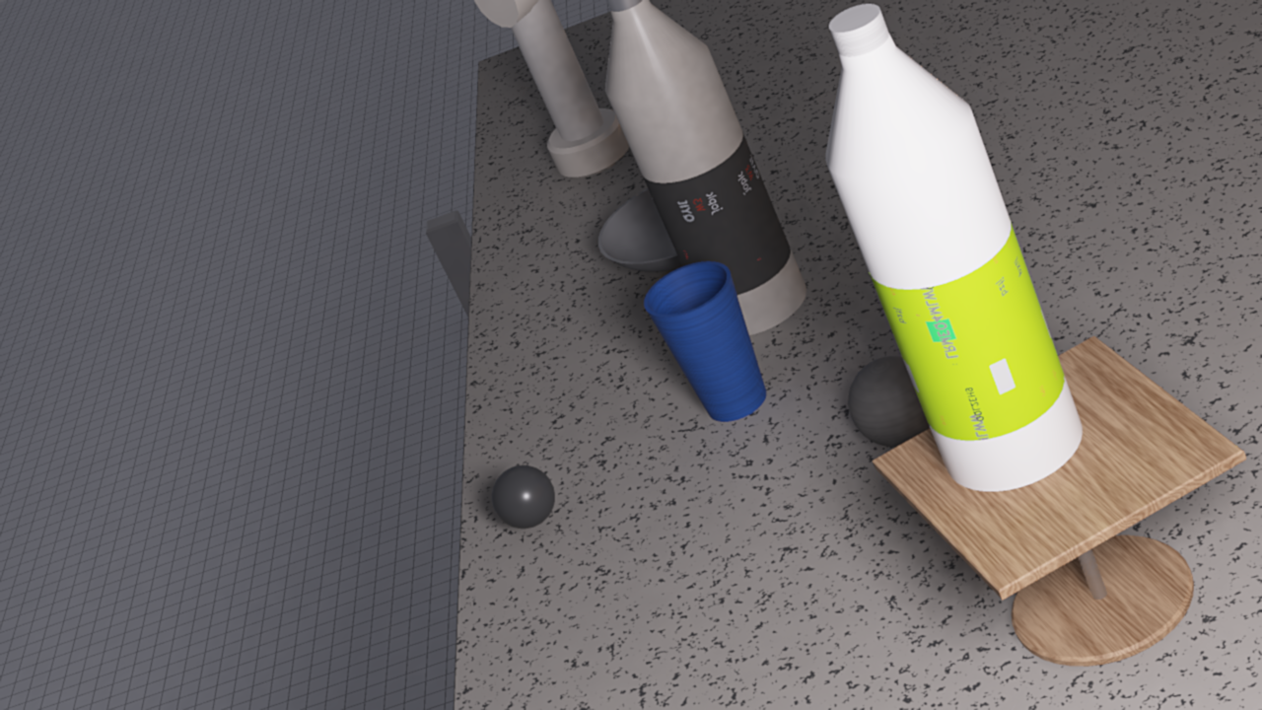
**Which one is closer up, the bottle @ 946,263 or the ball @ 523,496?**
bottle

**Let me know the depth of the point at 1078,480. Report lengths in metres. Round it. Leave out the unit.**
1.4

**Please tell me the depth of the point at 989,223 as seen from the camera. Report lengths in metres. Round it. Leave out the unit.**
1.4

**please estimate depth for the cup @ 709,338
Report lengths in metres. Round it. Leave out the unit.**
1.8

**How far is the point at 625,159 from me, looking through this camera in metres? Round it. Leave out the unit.**
2.3

**What's the distance to the point at 9,127 from the camera position in metres? Round it. Leave out the unit.**
5.7

**I'd like to know which is nearer the camera: the point at 6,654 or the point at 641,300.**
point at 641,300

